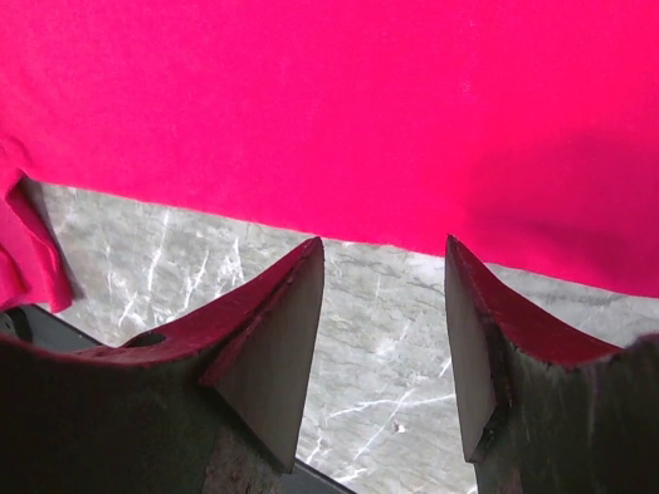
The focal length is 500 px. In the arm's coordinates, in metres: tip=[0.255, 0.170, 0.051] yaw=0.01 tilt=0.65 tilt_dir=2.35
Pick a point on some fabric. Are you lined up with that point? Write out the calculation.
Fabric: pixel (542, 76)
Spot straight below the gripper: (434, 202)
Gap right in the image ≈ 0.033 m
Gap up in the image ≈ 0.049 m
Image right, in the arm's axes = (cos(yaw), sin(yaw)) = (cos(0.01), sin(0.01)) = (1.000, 0.010)
Image up, in the arm's axes = (-sin(yaw), cos(yaw)) = (-0.010, 1.000)
Move = gap right × image right + gap up × image up = 0.033 × (1.000, 0.010) + 0.049 × (-0.010, 1.000) = (0.033, 0.049) m
Goal = tip + move = (0.255, 0.170) + (0.033, 0.049) = (0.288, 0.219) m
Length of the move = √(0.033² + 0.049²) = 0.059 m
Lined up (within 0.02 m)? 0.059 ≥ 0.02, so no
